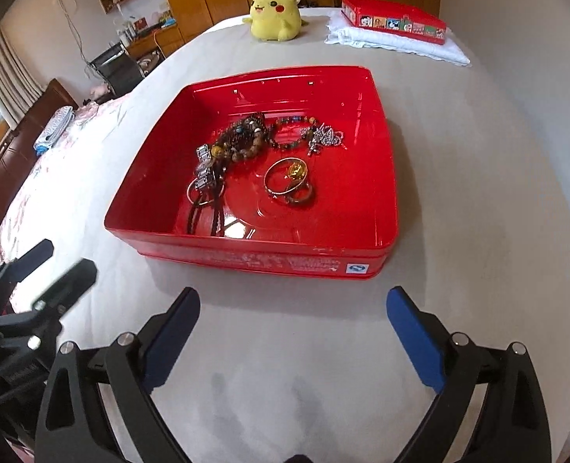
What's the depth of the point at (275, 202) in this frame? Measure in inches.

Roughly 9 inches.

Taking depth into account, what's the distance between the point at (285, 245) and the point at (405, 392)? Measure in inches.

Roughly 6 inches.

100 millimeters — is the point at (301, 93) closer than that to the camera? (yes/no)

No.

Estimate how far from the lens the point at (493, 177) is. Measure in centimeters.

Roughly 21 centimeters.

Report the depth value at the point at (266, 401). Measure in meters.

Roughly 0.16 meters.

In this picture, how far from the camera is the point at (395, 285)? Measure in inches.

Roughly 7 inches.

